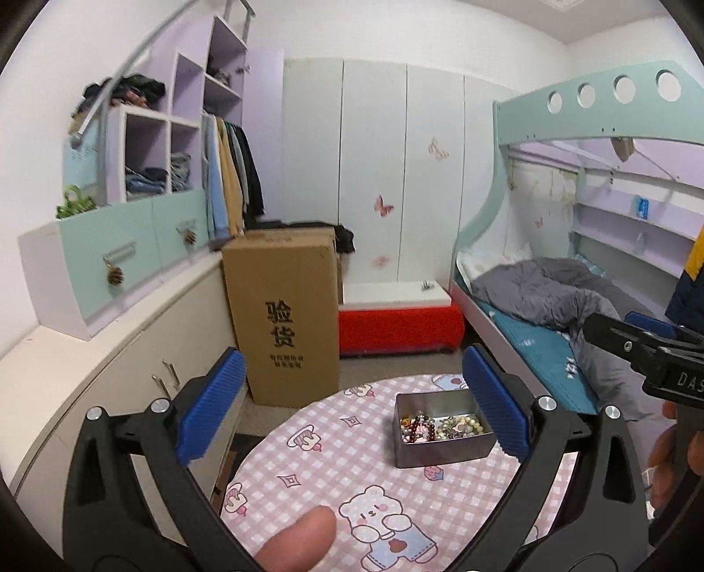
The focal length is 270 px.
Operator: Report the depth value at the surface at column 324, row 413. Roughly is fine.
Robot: 40cm
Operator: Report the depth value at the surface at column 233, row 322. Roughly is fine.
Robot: 105cm
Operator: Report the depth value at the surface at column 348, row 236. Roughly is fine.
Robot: 146cm
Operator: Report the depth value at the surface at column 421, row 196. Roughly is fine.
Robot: 161cm
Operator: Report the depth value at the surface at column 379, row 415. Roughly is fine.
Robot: 40cm
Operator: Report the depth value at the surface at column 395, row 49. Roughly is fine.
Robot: 128cm
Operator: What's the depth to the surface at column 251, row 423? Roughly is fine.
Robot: 109cm
